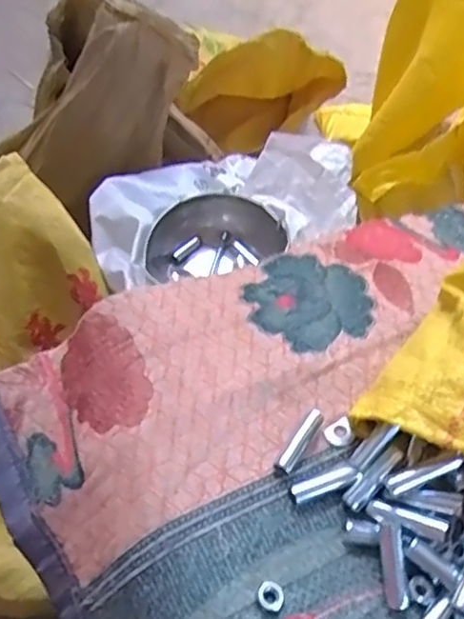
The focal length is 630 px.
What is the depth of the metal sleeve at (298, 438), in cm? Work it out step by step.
Edge pixels: (320, 411), (279, 473)
Actual size: about 4.4 cm
Size in the image = sqrt((320 - 279)^2 + (473 - 411)^2) = 74 px
Distance = focal length * actual size / size in the image = 630 * 4.4 / 74 = 37.5 cm
